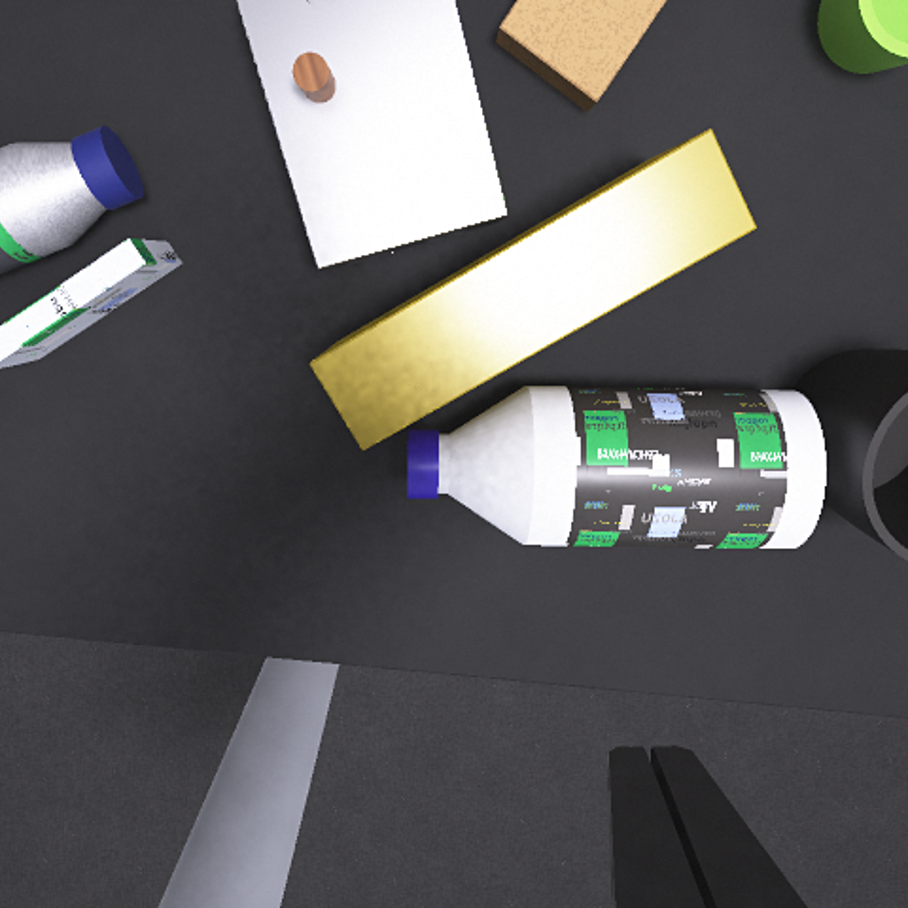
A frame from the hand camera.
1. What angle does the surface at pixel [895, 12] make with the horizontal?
~0°.
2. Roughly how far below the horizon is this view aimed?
~77°.
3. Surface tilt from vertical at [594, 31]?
~90°.
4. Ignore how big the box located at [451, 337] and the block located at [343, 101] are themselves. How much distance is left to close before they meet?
~9 millimeters.
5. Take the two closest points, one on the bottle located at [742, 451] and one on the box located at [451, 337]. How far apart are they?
~9 millimeters.
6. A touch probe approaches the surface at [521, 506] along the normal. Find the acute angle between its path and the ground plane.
~53°.
